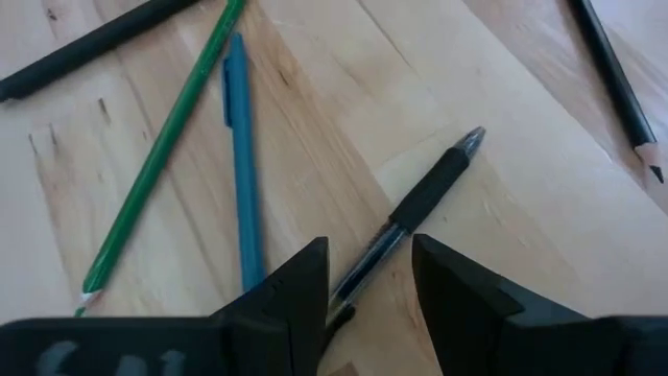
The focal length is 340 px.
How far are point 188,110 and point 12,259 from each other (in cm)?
10.3

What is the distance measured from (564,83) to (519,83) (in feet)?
0.066

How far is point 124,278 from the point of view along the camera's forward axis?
0.473ft

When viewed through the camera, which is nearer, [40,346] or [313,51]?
[40,346]

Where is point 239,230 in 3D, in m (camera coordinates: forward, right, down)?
(0.142, -0.041, 0.016)

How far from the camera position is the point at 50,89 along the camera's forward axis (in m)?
0.183

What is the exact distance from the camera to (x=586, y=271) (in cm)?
12.9

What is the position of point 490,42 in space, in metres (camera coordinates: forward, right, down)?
(0.168, 0.076, -0.074)

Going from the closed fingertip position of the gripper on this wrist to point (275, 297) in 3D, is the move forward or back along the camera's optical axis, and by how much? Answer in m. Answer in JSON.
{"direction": "back", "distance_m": 0.044}

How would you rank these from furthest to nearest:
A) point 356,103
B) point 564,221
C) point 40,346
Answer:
1. point 356,103
2. point 564,221
3. point 40,346

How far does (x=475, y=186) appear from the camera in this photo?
14.4 centimetres

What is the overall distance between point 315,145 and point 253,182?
0.109ft

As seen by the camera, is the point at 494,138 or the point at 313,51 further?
the point at 313,51

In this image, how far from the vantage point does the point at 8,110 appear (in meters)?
0.181

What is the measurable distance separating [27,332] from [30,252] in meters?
0.159

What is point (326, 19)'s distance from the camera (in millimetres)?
182

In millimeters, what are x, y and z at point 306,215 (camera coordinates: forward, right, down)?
(146, -13, 11)

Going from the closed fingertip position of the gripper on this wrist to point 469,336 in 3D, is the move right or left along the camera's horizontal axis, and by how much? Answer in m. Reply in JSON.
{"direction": "right", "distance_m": 0.017}

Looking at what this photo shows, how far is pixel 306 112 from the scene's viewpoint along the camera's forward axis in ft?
0.537

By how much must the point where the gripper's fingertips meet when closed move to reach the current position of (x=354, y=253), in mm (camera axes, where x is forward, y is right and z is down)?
(30, -3, 6)

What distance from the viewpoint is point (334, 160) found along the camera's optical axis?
0.154 meters

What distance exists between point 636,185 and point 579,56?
6.6 centimetres

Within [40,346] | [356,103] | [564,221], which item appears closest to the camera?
[40,346]

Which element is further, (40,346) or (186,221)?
(186,221)

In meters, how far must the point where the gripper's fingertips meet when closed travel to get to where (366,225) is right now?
0.034

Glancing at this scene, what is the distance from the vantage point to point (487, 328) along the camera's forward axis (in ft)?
0.201
